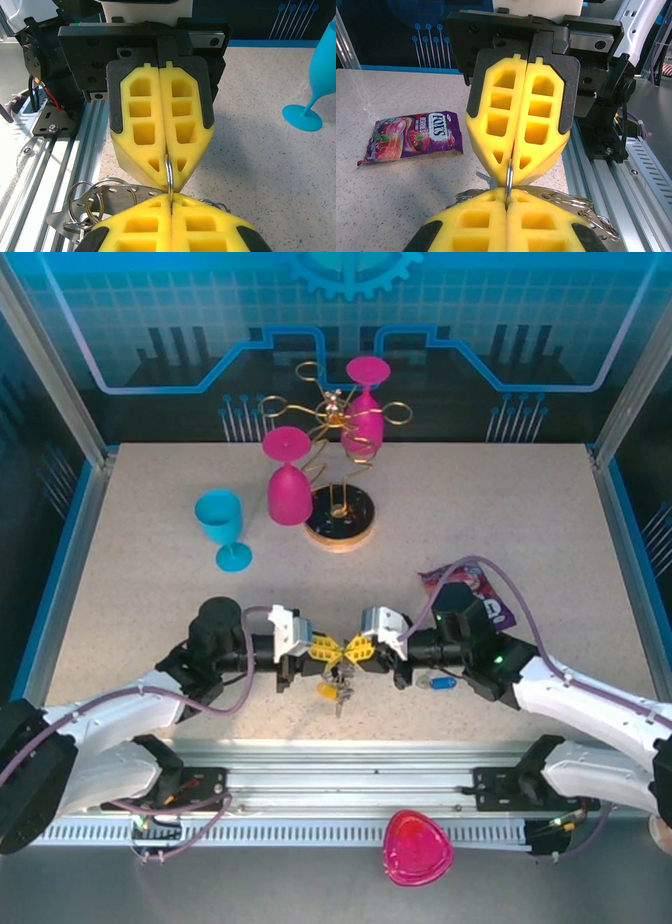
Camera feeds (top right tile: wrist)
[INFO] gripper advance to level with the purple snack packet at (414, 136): 23.2 centimeters
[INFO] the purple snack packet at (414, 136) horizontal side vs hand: left
